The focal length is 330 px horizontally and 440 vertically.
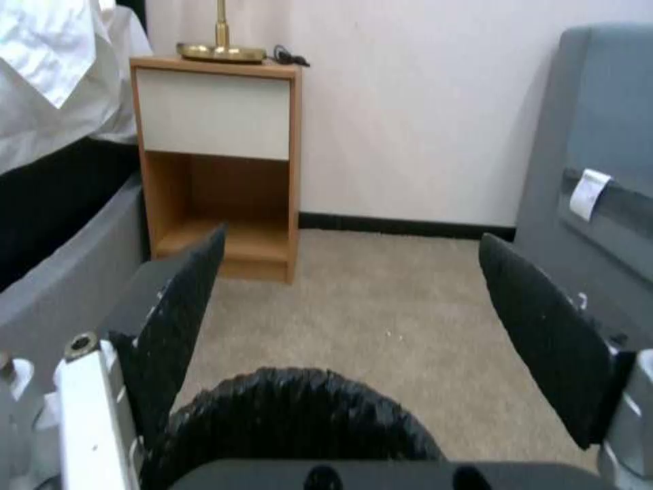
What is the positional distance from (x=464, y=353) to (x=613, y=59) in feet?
2.60

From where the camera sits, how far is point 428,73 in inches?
43.67

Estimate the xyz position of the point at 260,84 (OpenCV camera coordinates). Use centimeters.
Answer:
(-15.6, -29.0, 79.4)

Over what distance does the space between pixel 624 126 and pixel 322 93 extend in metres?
0.92

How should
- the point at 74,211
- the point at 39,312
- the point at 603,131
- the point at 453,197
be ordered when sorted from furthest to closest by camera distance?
the point at 453,197 → the point at 603,131 → the point at 74,211 → the point at 39,312

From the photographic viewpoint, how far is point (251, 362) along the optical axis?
0.73 m

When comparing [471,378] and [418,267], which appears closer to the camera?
[471,378]

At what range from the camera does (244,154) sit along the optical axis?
84.9 cm

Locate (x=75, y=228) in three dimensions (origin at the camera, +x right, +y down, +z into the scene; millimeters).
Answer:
(-523, -29, 689)

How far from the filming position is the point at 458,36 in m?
1.07

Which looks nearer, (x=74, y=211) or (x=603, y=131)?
(x=74, y=211)

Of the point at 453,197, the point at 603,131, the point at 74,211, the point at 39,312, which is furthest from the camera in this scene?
the point at 453,197

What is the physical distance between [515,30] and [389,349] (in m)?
0.89

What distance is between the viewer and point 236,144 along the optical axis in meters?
0.84

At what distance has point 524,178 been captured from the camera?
3.984 feet

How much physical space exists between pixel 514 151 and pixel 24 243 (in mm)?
1368

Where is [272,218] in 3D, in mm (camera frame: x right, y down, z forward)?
(-185, -71, 1150)

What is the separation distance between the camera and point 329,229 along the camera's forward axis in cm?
126.7

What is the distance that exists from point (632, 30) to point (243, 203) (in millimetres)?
1249

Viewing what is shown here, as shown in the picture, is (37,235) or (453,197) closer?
(37,235)

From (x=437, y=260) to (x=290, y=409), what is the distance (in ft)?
3.05

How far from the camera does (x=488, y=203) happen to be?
124.1cm

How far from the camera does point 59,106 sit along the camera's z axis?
0.52 meters
